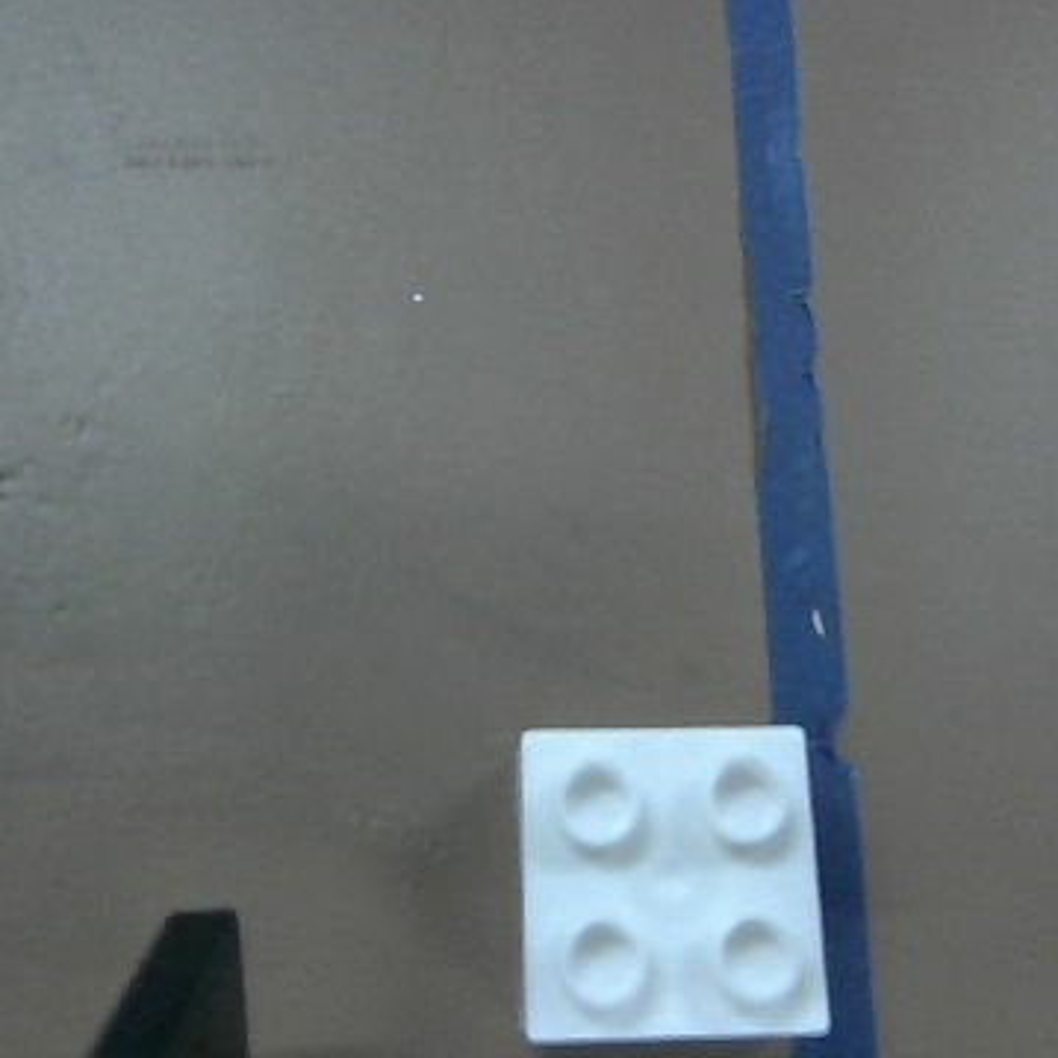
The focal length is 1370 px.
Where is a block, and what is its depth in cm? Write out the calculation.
Pixel: (670, 844)
Endpoints: (669, 730), (676, 1039)
Apparent size = √((676 - 669)² + (1039 - 730)²) = 309 px
True size ≈ 3.2 cm
Distance = focal length × true size / apparent size = 1370 × 3.2 / 309 = 14.2 cm
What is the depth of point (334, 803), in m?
0.168
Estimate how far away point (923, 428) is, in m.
0.190
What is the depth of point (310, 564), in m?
0.178
